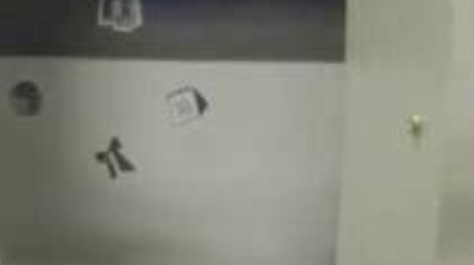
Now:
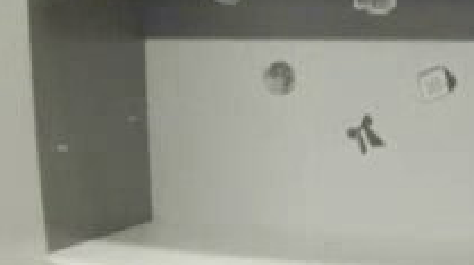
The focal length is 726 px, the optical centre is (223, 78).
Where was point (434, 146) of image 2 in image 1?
[183, 172]
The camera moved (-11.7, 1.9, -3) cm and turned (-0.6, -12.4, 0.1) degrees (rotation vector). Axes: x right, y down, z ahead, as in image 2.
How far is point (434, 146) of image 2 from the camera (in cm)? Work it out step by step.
Match in image 1: (183, 172)
Lens distortion: too large to triangulate
Depth: about 85.4 cm
